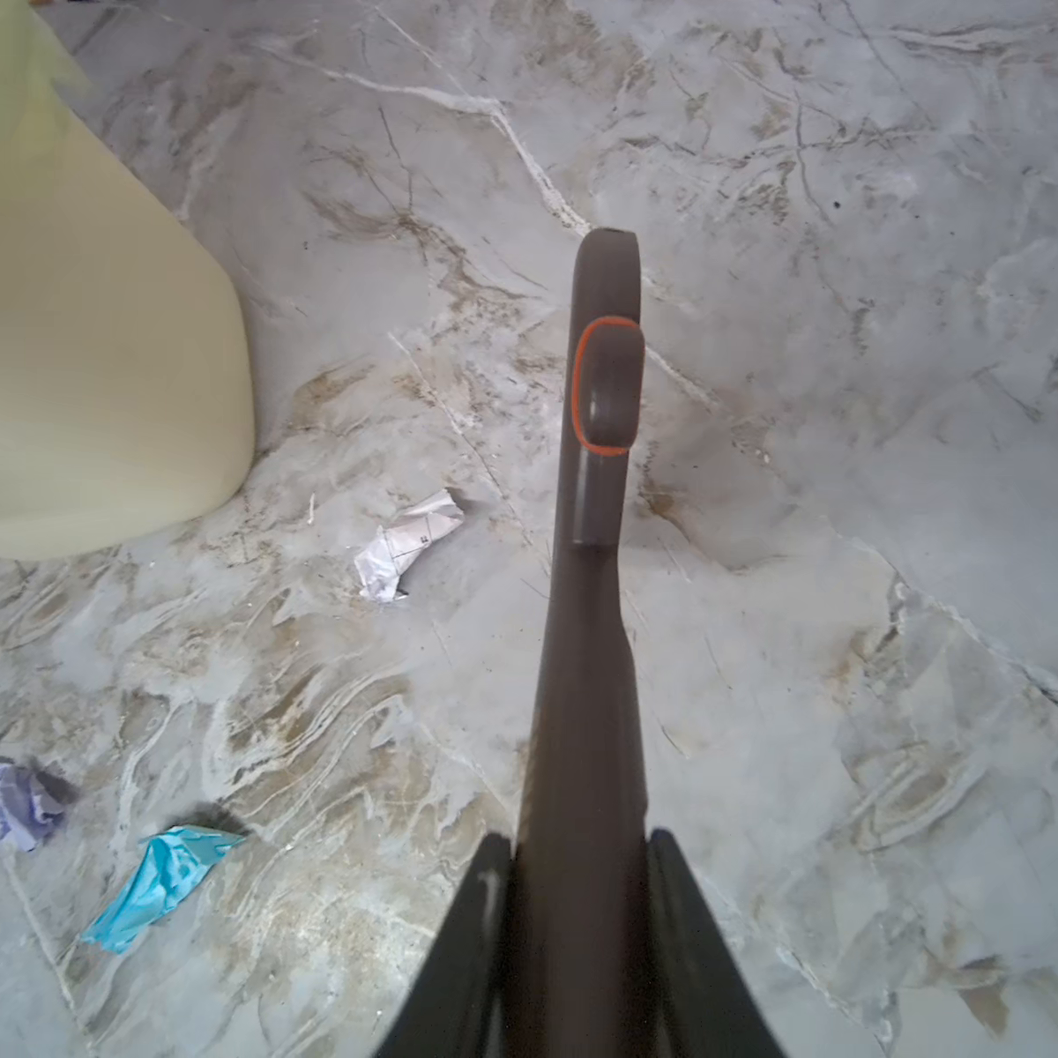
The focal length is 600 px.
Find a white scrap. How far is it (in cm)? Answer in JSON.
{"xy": [428, 519], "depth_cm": 33.1}
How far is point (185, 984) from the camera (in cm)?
31.9
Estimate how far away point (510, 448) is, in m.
0.359
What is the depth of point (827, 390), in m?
0.337
